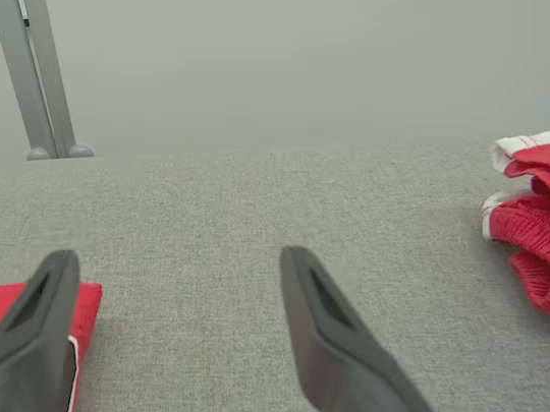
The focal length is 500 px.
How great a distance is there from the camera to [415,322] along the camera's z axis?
269mm

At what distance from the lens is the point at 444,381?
24.0 cm

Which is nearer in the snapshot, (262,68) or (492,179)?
(492,179)

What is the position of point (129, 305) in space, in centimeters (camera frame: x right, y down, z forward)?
(-7.8, 5.5, 26.4)

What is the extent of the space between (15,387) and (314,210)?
0.966 feet

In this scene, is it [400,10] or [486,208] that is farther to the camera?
[400,10]

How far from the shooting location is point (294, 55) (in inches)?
29.13

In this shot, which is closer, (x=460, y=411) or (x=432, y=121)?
(x=460, y=411)

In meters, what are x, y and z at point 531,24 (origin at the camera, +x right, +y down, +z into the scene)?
(0.337, -0.244, 0.771)

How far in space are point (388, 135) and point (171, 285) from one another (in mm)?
605

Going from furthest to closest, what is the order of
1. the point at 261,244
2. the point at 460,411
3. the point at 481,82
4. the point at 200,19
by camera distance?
the point at 481,82
the point at 200,19
the point at 261,244
the point at 460,411

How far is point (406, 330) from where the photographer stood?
265 mm

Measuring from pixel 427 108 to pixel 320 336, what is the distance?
0.77 meters

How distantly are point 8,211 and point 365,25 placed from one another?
1.838ft

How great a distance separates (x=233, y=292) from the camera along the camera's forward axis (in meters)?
0.28

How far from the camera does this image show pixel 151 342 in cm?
24.5

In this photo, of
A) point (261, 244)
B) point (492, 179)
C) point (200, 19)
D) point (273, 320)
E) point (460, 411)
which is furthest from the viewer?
point (200, 19)

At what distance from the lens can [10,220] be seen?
332 millimetres

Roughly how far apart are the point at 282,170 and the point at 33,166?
0.22 metres

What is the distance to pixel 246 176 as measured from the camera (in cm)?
40.3

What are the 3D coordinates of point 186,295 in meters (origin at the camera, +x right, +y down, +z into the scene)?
(-0.048, 0.050, 0.274)

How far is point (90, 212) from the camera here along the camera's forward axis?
345 millimetres

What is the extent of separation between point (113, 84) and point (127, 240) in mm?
475
